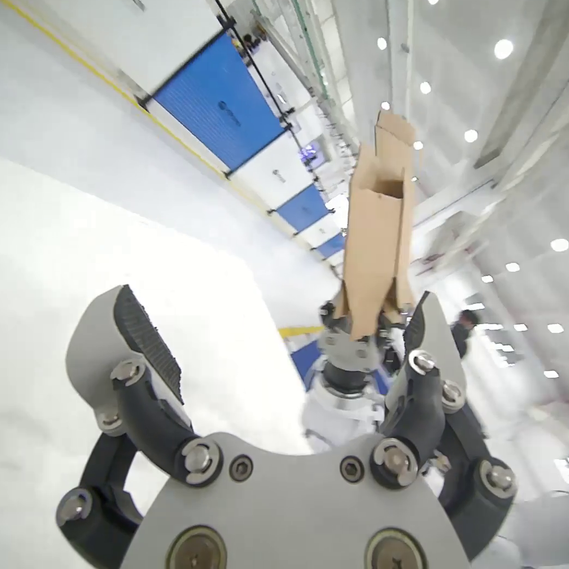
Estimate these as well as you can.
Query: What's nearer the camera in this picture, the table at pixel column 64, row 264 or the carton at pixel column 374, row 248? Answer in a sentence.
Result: Weighing the table at pixel column 64, row 264 against the carton at pixel column 374, row 248 for camera distance, the nearer is the carton.
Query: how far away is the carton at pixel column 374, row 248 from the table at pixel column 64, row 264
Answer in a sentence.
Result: The estimated distance from the carton at pixel column 374, row 248 to the table at pixel column 64, row 264 is 35.6cm.
